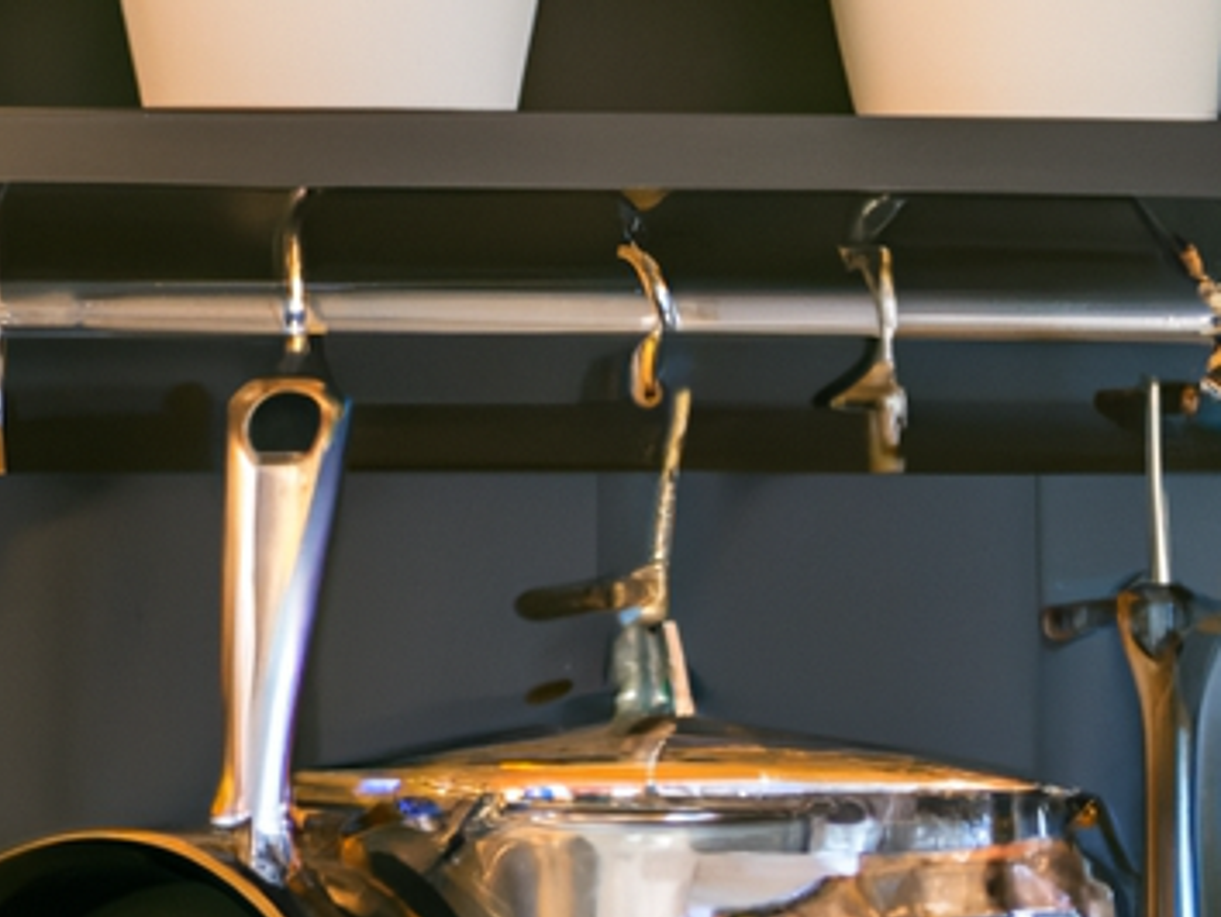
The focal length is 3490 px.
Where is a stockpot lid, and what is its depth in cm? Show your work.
Position in the image: (705, 787)
Edges: (298, 773), (1077, 801)
Span in the image = √((1077 - 298)² + (801 - 773)²) = 780 px
Real span ≈ 23.8 cm
Depth = focal length × real span / span in the image = 3490 × 23.8 / 780 = 106.5 cm
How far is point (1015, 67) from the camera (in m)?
1.03
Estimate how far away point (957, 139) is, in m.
1.01
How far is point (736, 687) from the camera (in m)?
1.16
